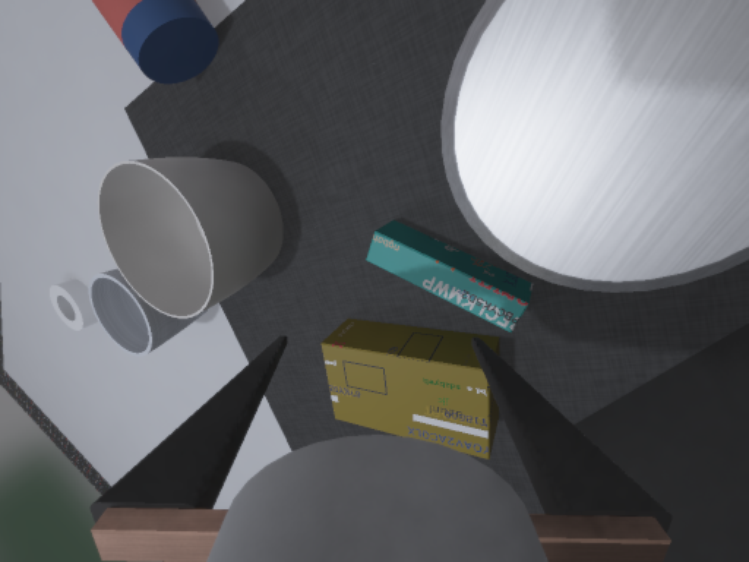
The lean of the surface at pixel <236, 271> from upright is 2°.
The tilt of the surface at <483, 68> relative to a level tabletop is 0°.
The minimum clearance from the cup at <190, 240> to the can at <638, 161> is 147 mm.
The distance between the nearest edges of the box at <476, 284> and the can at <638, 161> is 48 mm.
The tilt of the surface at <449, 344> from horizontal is 90°.
